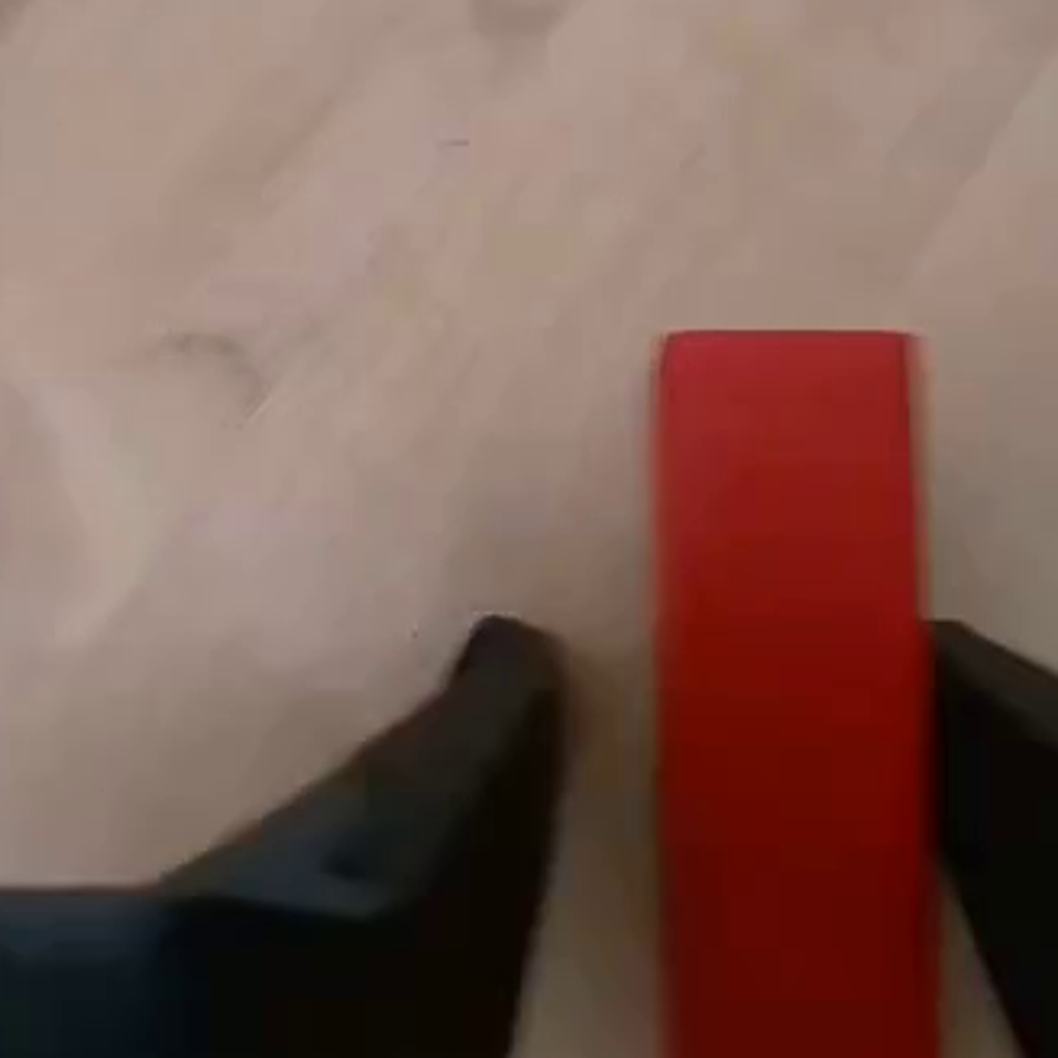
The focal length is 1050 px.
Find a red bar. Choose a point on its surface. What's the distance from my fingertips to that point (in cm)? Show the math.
Where the fingertips would meet: pixel (730, 688), depth ≈ 11.0 cm
Red bar: pixel (787, 506), depth ≈ 7.9 cm
Forward = object depth - fingertip depth = 7.9 - 11.0 = -3.1 cm
Right of the fingertips ≈ 0.2 cm
Down from the fingertips ≈ -1.9 cm
Distance = √(forward² + right² + down²) = √((-3.1)² + 0.2² + (-1.9)²) = 3.6 cm
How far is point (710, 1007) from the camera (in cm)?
7.7
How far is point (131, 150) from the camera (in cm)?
9.3
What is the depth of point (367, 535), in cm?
9.3
